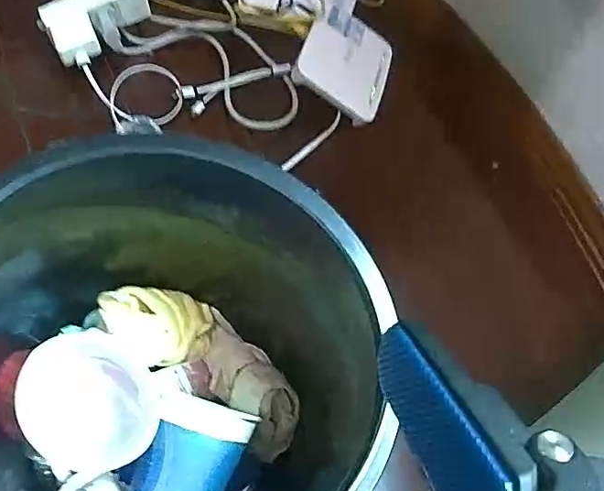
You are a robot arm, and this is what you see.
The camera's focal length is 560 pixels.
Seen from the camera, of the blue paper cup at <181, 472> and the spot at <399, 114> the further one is the spot at <399, 114>.
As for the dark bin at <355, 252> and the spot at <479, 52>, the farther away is the spot at <479, 52>.
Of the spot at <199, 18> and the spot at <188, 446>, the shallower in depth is the spot at <188, 446>.
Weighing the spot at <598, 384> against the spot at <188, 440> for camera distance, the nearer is the spot at <188, 440>.
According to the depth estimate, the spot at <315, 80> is 0.622 m from the camera.
